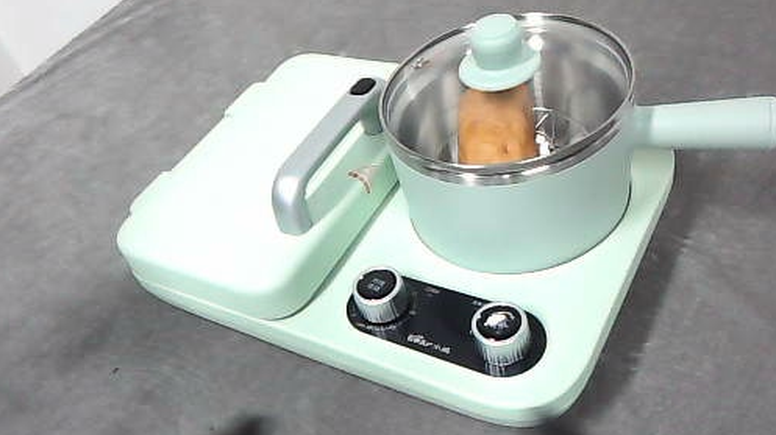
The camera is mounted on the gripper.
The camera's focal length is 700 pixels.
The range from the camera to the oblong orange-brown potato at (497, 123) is 429 mm.
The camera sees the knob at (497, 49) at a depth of 407 mm.
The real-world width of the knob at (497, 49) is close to 43 mm.
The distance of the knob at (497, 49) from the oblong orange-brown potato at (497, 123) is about 45 mm.
